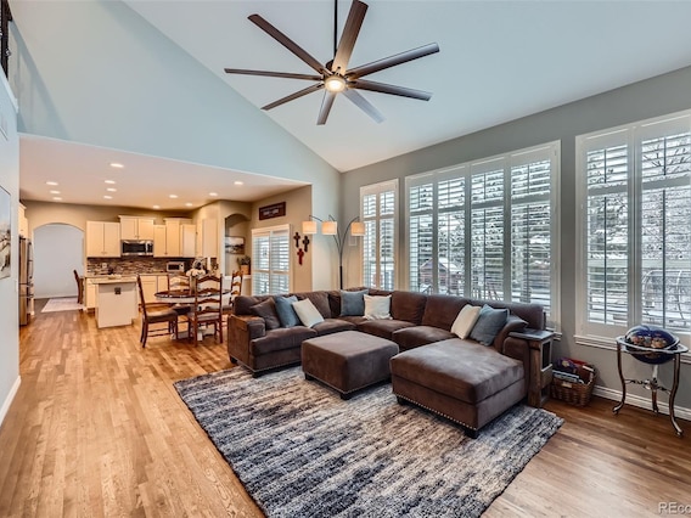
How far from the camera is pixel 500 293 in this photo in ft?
13.8

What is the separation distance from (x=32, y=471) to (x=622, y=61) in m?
5.74

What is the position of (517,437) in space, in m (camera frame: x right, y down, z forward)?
(1.37, 1.42, 2.63)

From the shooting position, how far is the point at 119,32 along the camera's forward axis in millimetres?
4231

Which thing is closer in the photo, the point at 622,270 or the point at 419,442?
the point at 419,442

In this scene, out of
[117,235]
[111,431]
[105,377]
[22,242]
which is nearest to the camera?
[111,431]

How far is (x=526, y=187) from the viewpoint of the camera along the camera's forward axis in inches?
157

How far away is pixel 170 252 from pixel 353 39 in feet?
28.9

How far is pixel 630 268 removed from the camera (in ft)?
10.5

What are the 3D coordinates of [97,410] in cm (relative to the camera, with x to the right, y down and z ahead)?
(-229, 140, 309)

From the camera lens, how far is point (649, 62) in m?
2.99

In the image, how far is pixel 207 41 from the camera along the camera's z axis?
14.5 ft

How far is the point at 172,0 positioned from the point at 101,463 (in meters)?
4.79

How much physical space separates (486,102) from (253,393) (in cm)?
424

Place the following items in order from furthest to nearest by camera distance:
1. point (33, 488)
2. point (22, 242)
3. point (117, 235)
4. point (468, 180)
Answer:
1. point (117, 235)
2. point (22, 242)
3. point (468, 180)
4. point (33, 488)

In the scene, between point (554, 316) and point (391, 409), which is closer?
point (391, 409)

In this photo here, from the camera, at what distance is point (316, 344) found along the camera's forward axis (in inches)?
145

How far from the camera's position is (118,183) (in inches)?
242

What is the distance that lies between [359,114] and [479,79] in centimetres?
169

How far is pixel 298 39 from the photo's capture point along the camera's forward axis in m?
3.90

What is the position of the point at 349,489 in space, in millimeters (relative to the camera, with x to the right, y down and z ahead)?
(28, 1422, 2042)

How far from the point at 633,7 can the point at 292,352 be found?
4.60 m
